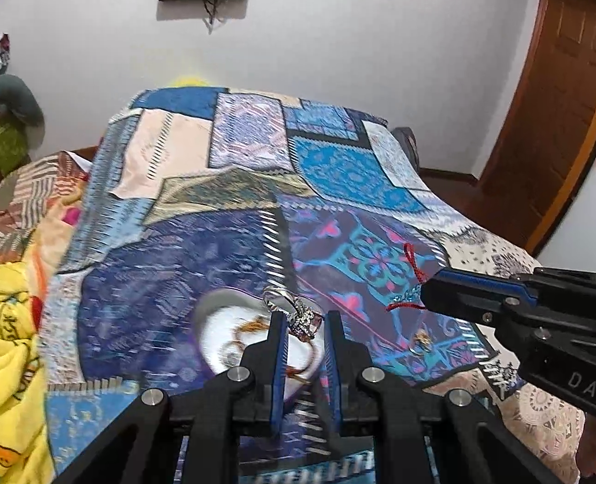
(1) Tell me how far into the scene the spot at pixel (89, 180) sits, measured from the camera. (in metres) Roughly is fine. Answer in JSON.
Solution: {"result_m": 0.4}
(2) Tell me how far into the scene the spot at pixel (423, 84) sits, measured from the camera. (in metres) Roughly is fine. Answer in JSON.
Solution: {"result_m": 1.4}
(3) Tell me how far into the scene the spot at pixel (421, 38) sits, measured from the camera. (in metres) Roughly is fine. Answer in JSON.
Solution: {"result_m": 1.2}
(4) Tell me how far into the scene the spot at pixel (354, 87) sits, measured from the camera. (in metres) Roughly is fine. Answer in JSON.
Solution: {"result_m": 1.3}
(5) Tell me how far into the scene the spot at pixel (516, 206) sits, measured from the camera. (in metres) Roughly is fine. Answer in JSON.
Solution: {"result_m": 1.5}
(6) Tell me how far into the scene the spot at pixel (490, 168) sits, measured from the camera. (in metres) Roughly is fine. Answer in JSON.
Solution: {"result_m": 1.8}
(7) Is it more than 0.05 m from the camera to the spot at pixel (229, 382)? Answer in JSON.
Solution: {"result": true}
